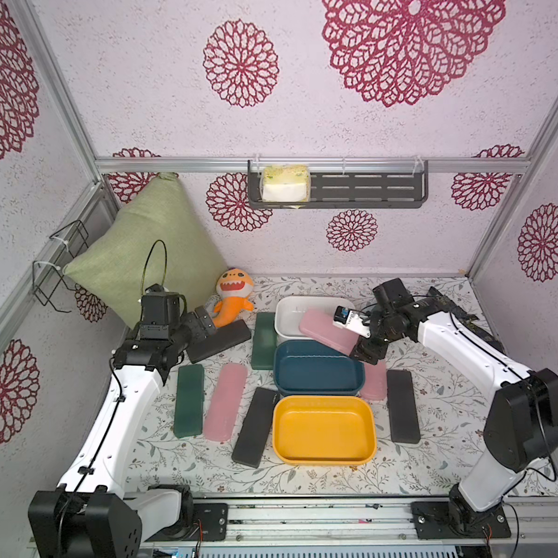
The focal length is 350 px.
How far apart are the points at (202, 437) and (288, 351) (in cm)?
31.4
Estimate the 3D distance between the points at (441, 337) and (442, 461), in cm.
42.8
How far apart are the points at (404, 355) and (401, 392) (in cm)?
13.7
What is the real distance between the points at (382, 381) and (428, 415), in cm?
14.2
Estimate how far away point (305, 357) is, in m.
1.020
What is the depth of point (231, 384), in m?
0.964
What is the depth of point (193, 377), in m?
0.975
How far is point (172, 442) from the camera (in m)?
0.870
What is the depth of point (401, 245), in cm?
120.1
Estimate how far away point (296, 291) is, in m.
1.201
